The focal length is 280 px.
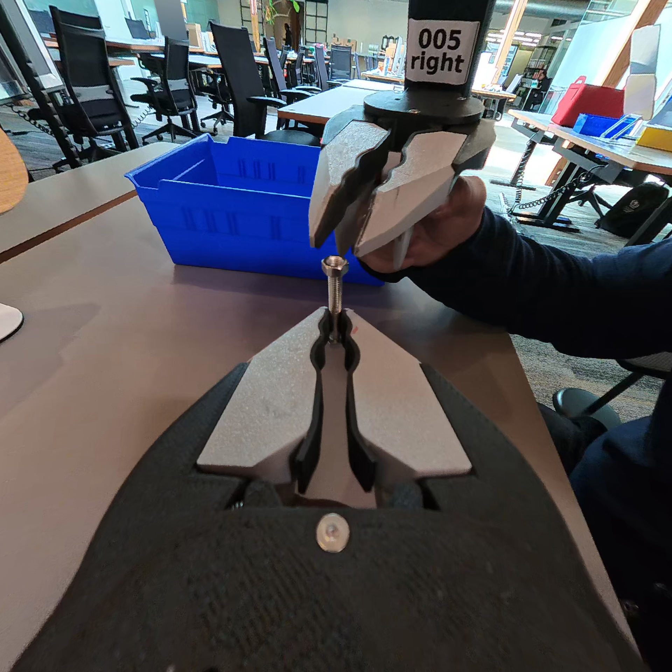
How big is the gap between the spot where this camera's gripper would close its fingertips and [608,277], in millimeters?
300

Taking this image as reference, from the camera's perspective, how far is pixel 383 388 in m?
0.086

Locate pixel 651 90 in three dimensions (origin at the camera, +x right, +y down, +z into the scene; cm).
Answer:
(195.9, -152.7, 175.0)

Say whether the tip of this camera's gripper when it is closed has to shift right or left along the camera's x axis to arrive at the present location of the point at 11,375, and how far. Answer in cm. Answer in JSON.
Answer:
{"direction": "left", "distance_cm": 25.5}

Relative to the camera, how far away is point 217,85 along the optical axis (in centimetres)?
363.6

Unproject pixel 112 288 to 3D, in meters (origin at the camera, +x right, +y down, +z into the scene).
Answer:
(-0.244, -0.052, 0.308)

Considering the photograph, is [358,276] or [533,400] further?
[358,276]

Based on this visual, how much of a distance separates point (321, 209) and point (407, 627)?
123 millimetres

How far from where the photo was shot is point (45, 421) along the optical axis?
20.0cm

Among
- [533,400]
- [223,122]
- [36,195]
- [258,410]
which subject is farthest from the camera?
[223,122]

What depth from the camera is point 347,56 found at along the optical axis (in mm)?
4721

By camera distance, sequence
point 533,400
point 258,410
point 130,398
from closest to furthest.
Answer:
point 258,410 → point 130,398 → point 533,400

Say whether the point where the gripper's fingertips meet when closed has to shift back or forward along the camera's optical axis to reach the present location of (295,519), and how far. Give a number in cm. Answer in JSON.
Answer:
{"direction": "back", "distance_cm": 10.1}

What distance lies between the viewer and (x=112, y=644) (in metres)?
0.038

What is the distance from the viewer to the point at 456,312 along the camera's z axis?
0.335 metres

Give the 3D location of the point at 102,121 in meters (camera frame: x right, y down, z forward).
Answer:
(-1.882, -1.727, 2.267)

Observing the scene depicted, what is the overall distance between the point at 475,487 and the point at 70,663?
0.230 feet

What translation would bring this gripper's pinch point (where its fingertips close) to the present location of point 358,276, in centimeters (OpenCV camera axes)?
(2.9, -5.8, 19.2)

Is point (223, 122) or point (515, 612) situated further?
point (223, 122)

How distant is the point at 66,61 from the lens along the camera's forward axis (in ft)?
6.154

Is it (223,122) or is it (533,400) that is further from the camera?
(223,122)

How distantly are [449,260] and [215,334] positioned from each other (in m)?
0.232

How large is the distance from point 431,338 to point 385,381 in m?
0.228

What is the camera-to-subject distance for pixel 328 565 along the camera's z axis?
0.151ft

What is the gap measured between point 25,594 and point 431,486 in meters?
0.213

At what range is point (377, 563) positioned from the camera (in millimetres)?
46

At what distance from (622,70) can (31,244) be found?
4885 mm
